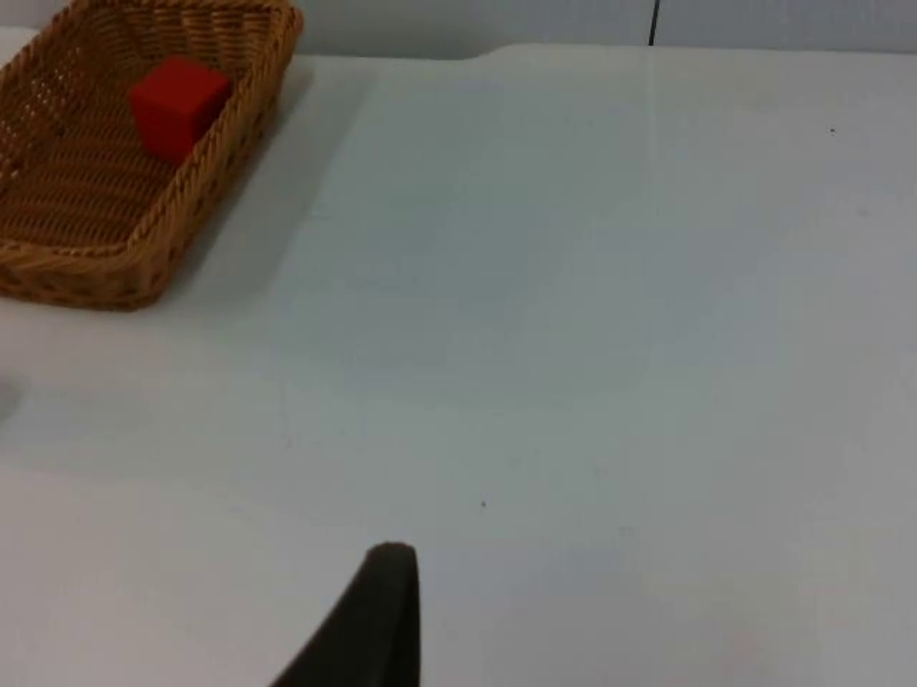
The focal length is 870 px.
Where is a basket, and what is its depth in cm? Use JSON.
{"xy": [72, 274], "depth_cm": 49.9}
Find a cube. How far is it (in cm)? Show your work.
Location: (176, 105)
Edges: (142, 144), (203, 65)
Apparent span = sqrt((203 - 142)**2 + (144 - 65)**2) = 100 px
Actual span ~ 7.1 cm
Depth = focal length * actual span / apparent span = 870 * 7.1 / 100 = 61.8 cm
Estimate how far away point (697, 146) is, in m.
0.631
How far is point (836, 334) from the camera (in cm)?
51.3
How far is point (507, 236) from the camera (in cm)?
57.6
